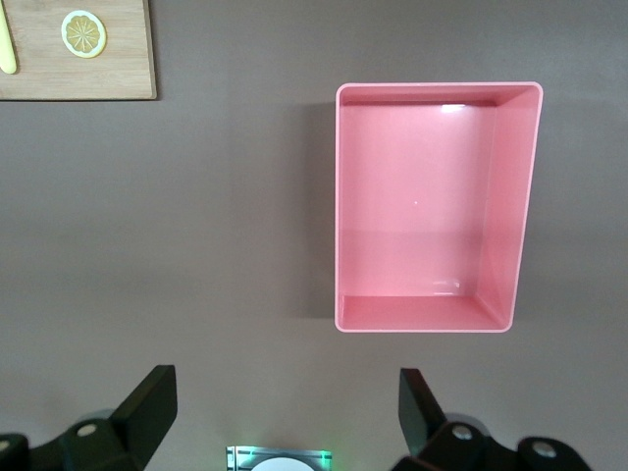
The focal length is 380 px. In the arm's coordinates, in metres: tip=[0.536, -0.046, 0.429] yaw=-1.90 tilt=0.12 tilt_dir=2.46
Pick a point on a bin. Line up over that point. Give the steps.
Bin: pixel (520, 206)
Going straight down, the gripper lands at: (318, 211)
Offset right in the picture ≈ 0.262 m
Offset up in the picture ≈ 0.020 m
Picture right, in the arm's axes = (cos(yaw), sin(yaw)) = (cos(-1.90), sin(-1.90)) = (-0.323, -0.946)
Picture up, in the arm's axes = (-sin(yaw), cos(yaw)) = (0.946, -0.323)
Move = offset right * picture right + offset up * picture up = 0.262 * (-0.323, -0.946) + 0.020 * (0.946, -0.323) = (-0.066, -0.254) m
New position = tip + move = (0.536, -0.046) + (-0.066, -0.254) = (0.470, -0.300) m
Length of the move = sqrt((-0.066)^2 + (-0.254)^2) = 0.262 m
Already lined up (within 0.02 m)? 0.262 >= 0.02, so no
